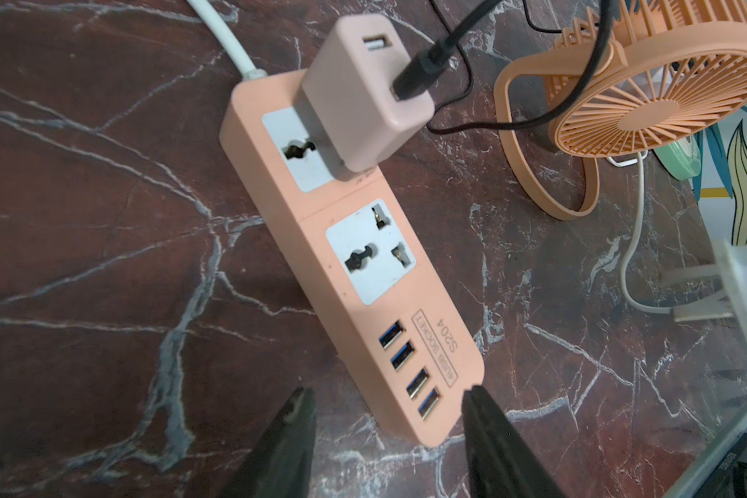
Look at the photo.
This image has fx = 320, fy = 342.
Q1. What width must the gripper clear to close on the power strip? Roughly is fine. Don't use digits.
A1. Five centimetres

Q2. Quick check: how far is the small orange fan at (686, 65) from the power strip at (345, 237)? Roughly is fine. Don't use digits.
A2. Twenty-three centimetres

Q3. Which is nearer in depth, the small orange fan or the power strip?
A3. The power strip

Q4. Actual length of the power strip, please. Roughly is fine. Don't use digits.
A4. Sixteen centimetres

